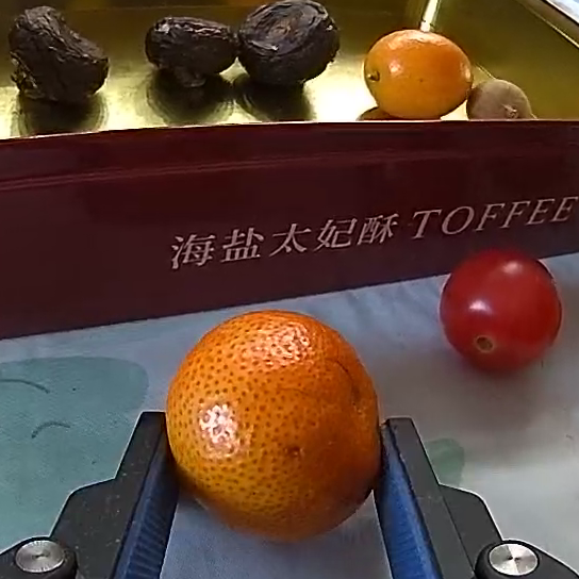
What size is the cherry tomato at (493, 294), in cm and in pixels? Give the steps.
Real span ≈ 3.0 cm
Endpoints: (478, 253), (522, 370)
Span in pixels = √((522 − 478)² + (370 − 253)²) = 125 px
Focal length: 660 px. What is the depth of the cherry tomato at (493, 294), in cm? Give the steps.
Depth = focal length × real span / span in pixels = 660 × 3.0 / 125 = 15.8 cm
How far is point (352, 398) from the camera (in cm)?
10.6
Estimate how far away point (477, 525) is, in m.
0.085
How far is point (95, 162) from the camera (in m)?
0.117
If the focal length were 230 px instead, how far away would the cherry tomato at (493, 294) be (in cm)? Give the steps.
Depth = focal length × real span / span in pixels = 230 × 3.0 / 125 = 5.5 cm
